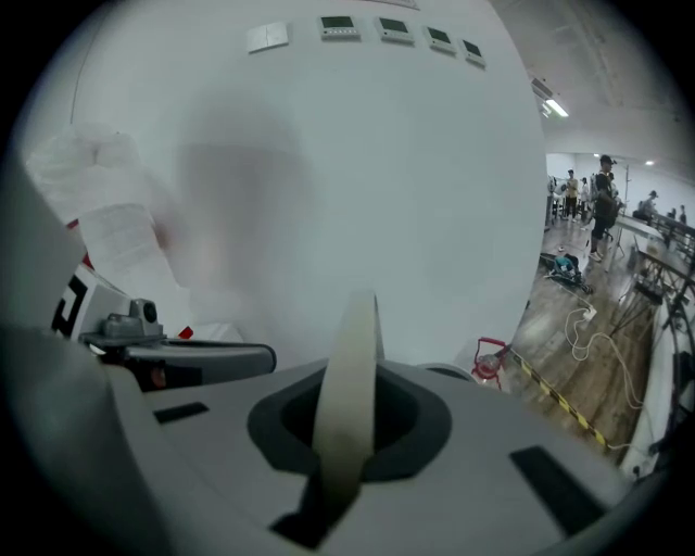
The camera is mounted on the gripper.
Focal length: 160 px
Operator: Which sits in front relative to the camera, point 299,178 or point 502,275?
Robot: Point 299,178.
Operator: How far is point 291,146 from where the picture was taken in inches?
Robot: 9.5 inches.
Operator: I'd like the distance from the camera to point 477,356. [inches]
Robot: 19.0 inches.
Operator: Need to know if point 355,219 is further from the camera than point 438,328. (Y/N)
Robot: N.
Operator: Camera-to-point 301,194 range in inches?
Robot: 11.1 inches.
